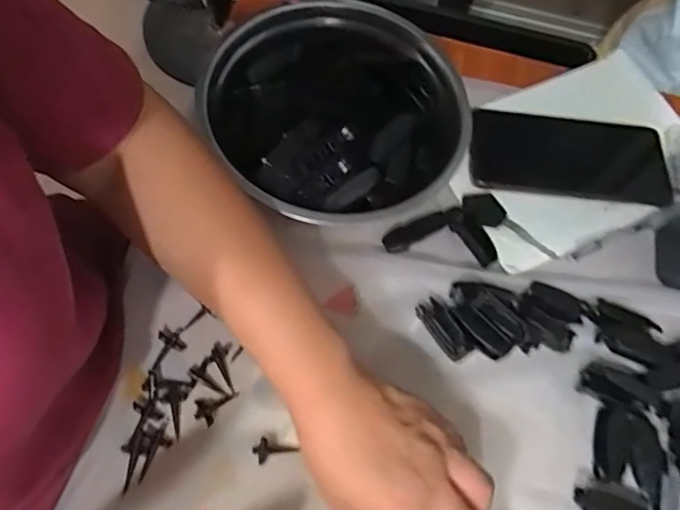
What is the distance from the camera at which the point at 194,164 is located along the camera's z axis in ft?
1.02

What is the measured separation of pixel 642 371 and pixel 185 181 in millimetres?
349

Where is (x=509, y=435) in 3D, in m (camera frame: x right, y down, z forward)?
(0.115, 0.122, 0.391)

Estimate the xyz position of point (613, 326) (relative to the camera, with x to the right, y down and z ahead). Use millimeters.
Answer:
(201, 51, 421)

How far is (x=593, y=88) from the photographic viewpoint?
49.1 cm

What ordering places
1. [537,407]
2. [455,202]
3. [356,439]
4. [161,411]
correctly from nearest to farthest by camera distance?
[356,439] < [161,411] < [537,407] < [455,202]

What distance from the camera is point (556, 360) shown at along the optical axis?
16.21 inches

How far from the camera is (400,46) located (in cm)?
44.7

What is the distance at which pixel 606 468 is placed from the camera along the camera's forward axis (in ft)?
1.30

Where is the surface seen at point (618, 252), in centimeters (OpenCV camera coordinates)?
(22.2, -0.3, 45.2)

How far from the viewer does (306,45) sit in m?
0.44

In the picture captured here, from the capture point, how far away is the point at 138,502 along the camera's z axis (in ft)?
1.14

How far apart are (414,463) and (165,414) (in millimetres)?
167

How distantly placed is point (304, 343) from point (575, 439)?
0.22 meters

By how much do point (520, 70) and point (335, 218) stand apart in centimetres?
25.7

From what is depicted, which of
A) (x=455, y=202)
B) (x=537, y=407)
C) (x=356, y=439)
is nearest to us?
(x=356, y=439)

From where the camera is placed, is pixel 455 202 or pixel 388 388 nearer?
pixel 388 388

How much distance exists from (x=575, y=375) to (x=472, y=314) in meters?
0.08

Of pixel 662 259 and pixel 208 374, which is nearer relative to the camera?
pixel 208 374

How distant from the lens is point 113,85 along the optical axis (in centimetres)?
27.9

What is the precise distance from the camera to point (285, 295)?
12.27 inches

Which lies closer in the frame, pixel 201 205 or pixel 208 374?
pixel 201 205

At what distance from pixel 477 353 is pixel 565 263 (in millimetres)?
106
